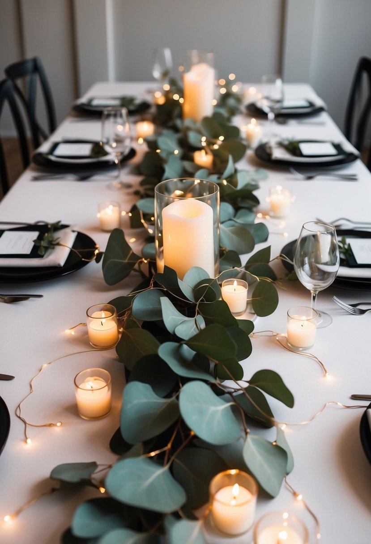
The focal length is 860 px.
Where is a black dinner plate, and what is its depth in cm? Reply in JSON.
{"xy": [304, 163], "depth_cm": 237.9}
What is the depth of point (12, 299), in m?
1.740
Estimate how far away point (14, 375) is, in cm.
156.8
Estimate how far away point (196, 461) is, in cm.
137.6
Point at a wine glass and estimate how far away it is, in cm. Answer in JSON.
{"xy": [317, 261], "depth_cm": 161.2}
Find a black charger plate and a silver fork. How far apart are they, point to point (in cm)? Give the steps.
Black charger plate: pixel (76, 165), depth ≈ 236.5 cm
Silver fork: pixel (325, 174), depth ≈ 235.2 cm
Offset in the image plane ≈ 67.8 cm
Depth offset = 236.5 - 235.2 = 1.3 cm
Distance = √(offset in the image plane² + depth offset²) = √(67.8² + 1.3²) = 67.8 cm
